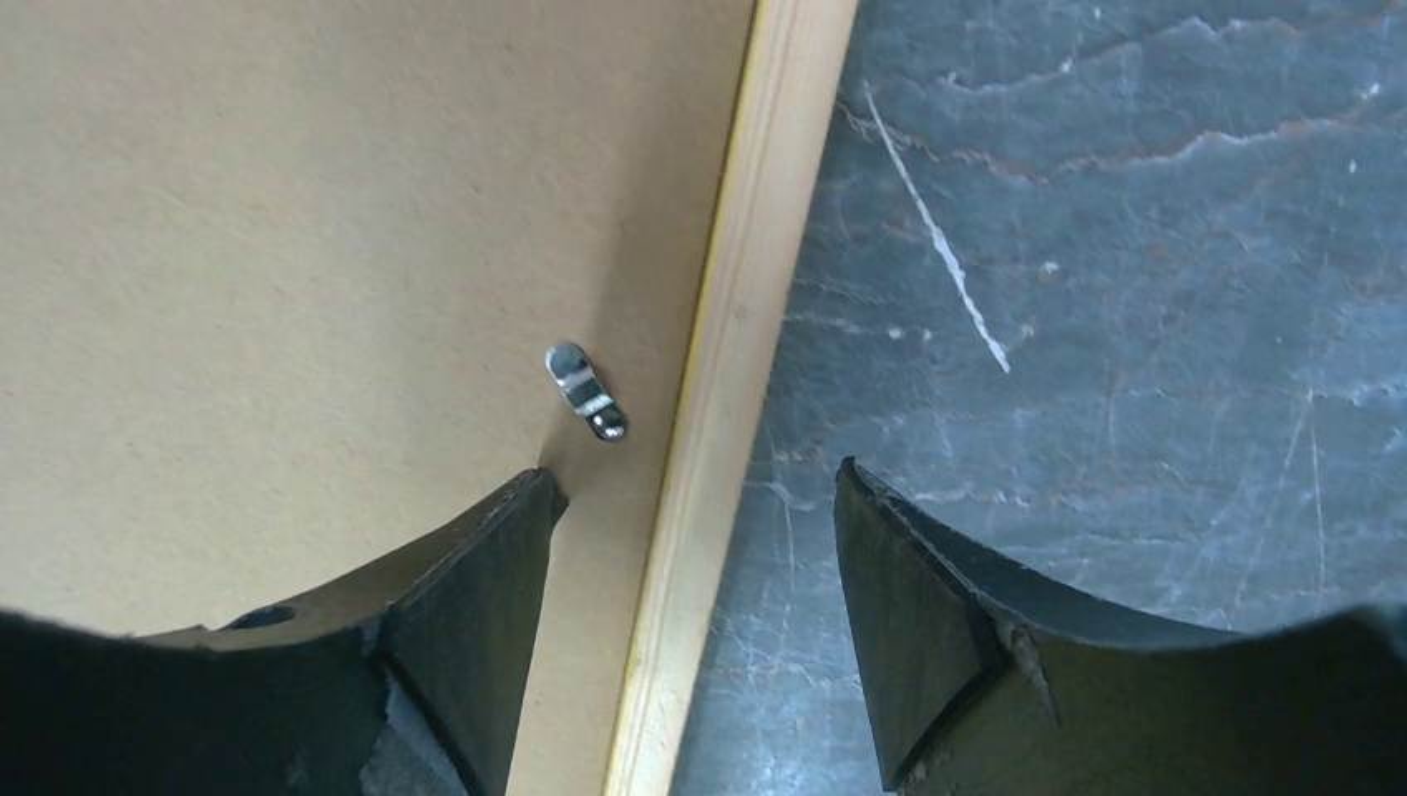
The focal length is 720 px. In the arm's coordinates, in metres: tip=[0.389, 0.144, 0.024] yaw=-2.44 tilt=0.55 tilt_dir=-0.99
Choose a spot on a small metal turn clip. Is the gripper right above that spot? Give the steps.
Small metal turn clip: pixel (584, 388)
Going straight down, the gripper lands at: (689, 464)
Offset right in the picture ≈ -0.022 m
Offset up in the picture ≈ 0.016 m
Picture right, in the arm's axes = (cos(yaw), sin(yaw)) = (cos(-2.44), sin(-2.44)) = (-0.764, -0.645)
Picture up, in the arm's axes = (-sin(yaw), cos(yaw)) = (0.645, -0.764)
Move = offset right · picture right + offset up · picture up = -0.022 · (-0.764, -0.645) + 0.016 · (0.645, -0.764) = (0.027, 0.002) m
Target = tip + move = (0.389, 0.144) + (0.027, 0.002) = (0.416, 0.146) m
Length of the move = √(0.027² + 0.002²) = 0.027 m
Lined up (within 0.02 m)? 0.027 ≥ 0.02, so no
